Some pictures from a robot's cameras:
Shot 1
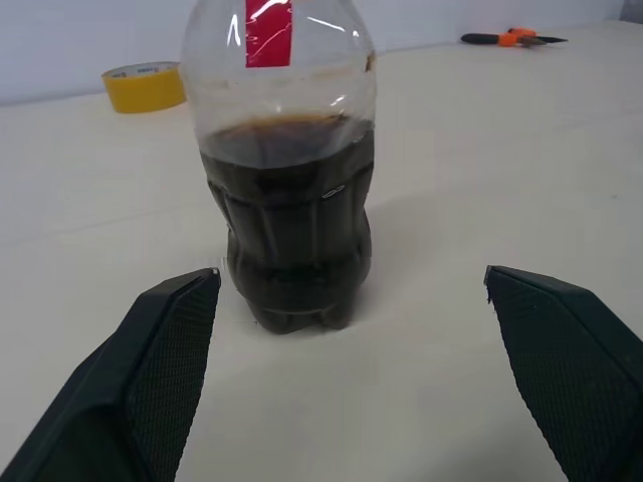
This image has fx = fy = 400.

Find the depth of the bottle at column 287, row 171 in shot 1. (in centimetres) 12.4 cm
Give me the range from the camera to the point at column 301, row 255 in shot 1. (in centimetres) 14.6 cm
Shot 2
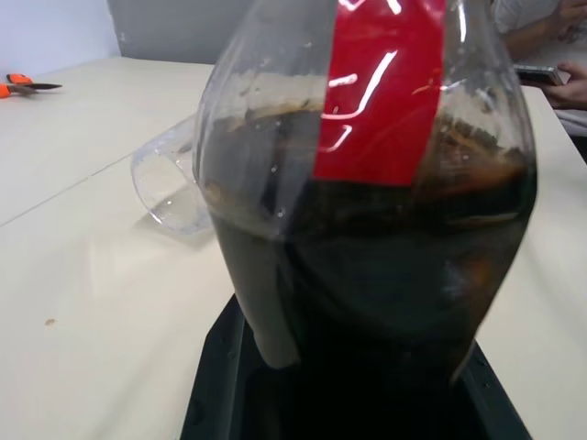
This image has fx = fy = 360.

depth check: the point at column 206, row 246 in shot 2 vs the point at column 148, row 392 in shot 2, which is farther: The point at column 206, row 246 in shot 2
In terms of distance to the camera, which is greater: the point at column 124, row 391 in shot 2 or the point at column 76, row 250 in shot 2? The point at column 76, row 250 in shot 2
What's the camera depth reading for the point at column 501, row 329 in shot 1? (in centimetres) 9.6 cm
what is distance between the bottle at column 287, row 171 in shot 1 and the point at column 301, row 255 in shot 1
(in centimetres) 3.5 cm
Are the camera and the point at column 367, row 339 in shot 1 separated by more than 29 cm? Nope
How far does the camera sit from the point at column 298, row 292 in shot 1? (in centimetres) 15.3 cm
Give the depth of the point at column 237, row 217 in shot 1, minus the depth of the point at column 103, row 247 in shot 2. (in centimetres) -11.2 cm
